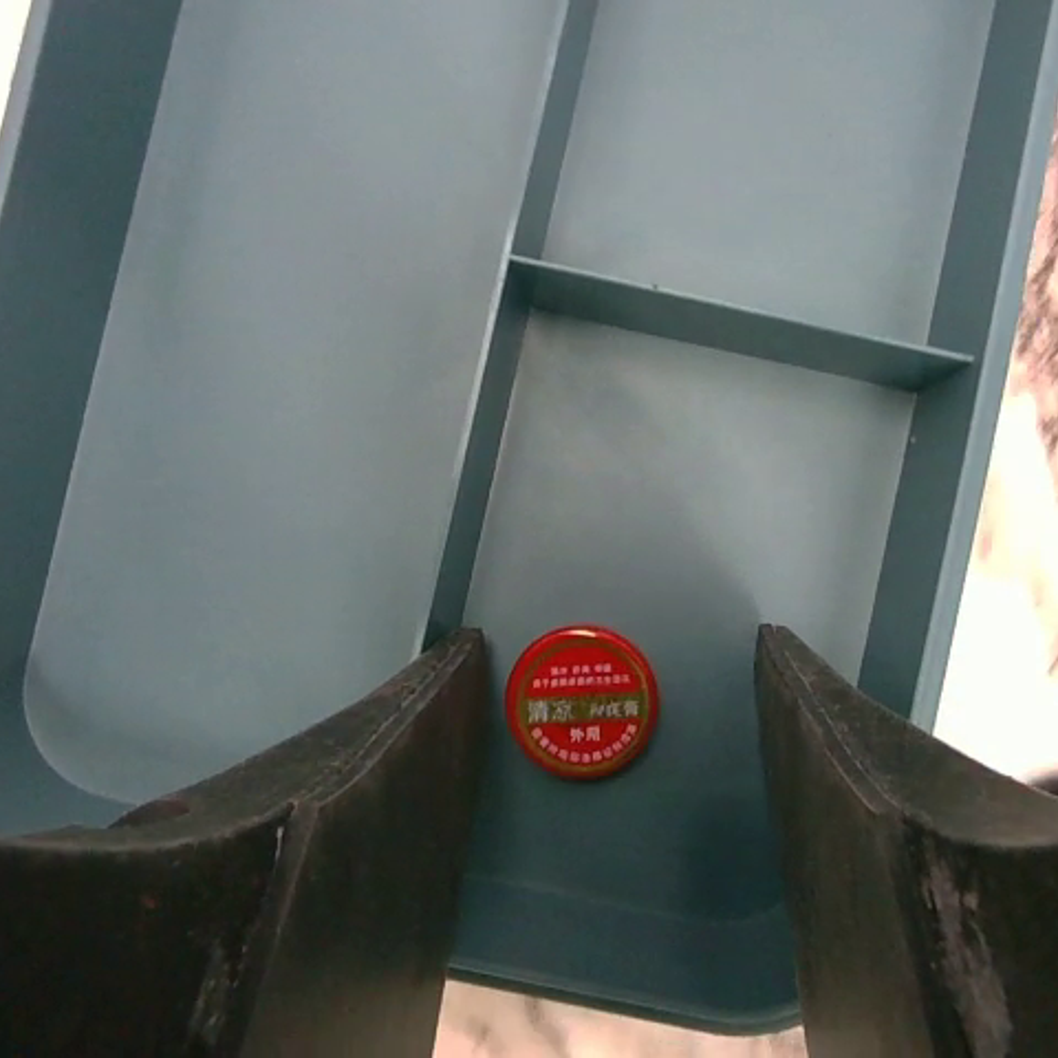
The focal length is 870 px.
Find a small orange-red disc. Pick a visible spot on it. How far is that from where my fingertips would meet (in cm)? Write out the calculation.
Where the fingertips would meet: at (618, 648), depth: about 14.9 cm
Small orange-red disc: at (583, 688), depth: about 14.5 cm
Forward = object depth - fingertip depth = 14.5 - 14.9 = -0.4 cm
Right of the fingertips: about -0.6 cm
Down from the fingertips: about 0.6 cm
Distance = sqrt(forward^2 + right^2 + down^2) = sqrt((-0.4)^2 + (-0.6)^2 + 0.6^2) = 0.9 cm
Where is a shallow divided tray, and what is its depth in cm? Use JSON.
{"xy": [391, 325], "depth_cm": 15.5}
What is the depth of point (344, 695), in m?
0.153
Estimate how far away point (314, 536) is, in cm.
15.4
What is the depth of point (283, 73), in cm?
15.6
